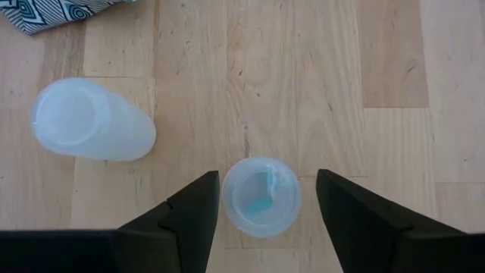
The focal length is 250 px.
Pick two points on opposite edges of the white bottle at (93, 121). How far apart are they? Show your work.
Real size: about 3.1 cm
Endpoints: (88, 157), (99, 85)
Size in pixels = sqrt((99 - 88)^2 + (157 - 85)^2) = 73 px
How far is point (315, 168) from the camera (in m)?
0.157
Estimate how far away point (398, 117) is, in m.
0.165
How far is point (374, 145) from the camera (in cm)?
16.2
